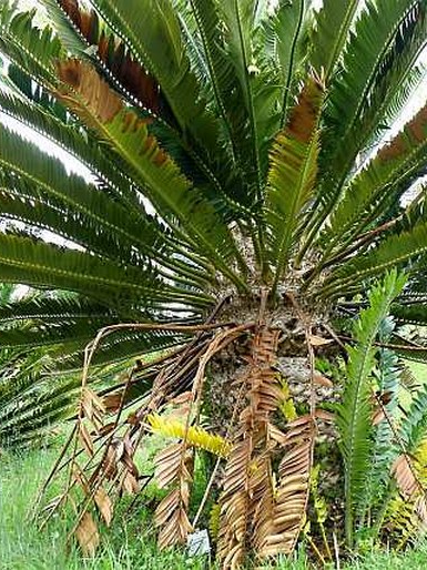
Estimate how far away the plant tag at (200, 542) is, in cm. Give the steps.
Endpoints: (198, 529), (198, 556)
Physical size ≈ 9.9 cm
Apparent size = 556 - 529 = 27 px
Focal length ≈ 690 px
Depth = focal length * physical size / apparent size = 690 * 9.9 / 27 = 253.0 cm
